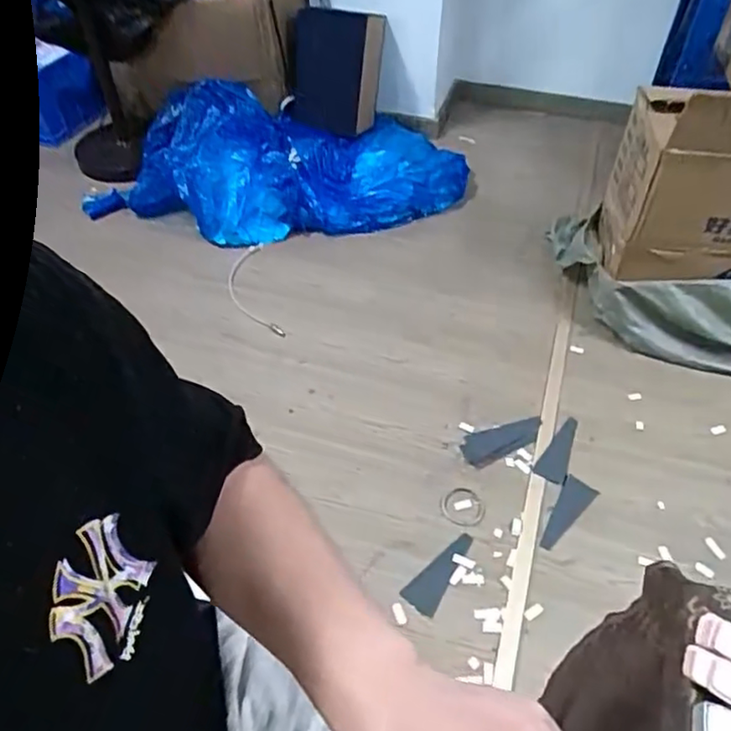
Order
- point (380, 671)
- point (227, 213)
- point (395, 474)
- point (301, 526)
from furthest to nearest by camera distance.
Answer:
point (227, 213), point (395, 474), point (301, 526), point (380, 671)

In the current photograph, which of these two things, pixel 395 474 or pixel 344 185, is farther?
pixel 344 185

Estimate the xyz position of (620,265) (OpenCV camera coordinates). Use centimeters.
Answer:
(64.2, -25.2, 156.1)

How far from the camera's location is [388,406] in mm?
1484

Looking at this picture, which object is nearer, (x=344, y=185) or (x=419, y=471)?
(x=419, y=471)

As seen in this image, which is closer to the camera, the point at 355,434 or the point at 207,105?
the point at 355,434

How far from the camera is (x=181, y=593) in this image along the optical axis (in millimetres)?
483

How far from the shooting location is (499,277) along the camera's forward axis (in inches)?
69.94

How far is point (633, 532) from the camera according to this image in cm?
125.9

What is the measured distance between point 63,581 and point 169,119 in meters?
1.81

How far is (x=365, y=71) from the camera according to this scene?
97.37 inches

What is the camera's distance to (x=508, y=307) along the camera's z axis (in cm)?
173.5

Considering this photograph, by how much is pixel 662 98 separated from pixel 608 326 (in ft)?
1.76

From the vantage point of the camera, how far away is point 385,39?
2514 millimetres

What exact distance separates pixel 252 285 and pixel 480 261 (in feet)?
2.17

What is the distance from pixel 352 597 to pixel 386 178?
1.72 m

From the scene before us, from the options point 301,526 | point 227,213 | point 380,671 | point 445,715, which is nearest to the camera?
point 445,715

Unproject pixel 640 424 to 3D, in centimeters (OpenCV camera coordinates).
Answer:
(63.3, 13.6, 142.8)

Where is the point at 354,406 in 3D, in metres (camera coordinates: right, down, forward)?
(-0.027, 0.098, 1.473)

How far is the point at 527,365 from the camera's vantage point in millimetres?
1546

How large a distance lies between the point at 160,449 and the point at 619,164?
133.0 cm

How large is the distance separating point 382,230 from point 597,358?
2.442 ft

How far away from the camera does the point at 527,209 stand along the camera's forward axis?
1.83 m
